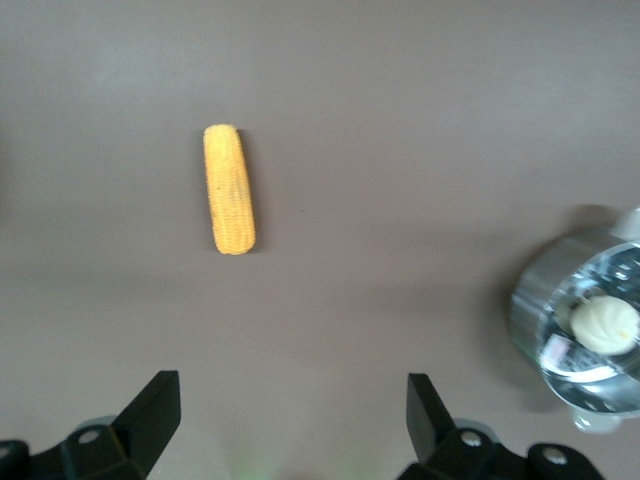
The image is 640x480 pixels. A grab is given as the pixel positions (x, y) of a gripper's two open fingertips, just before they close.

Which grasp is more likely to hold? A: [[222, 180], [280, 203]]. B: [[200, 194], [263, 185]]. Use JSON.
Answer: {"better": "B", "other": "finger_hits_object"}

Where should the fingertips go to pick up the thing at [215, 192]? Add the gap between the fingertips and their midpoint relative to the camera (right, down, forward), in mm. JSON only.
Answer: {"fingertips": [[205, 191], [259, 188]], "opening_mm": 67, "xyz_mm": [-112, -64, 478]}

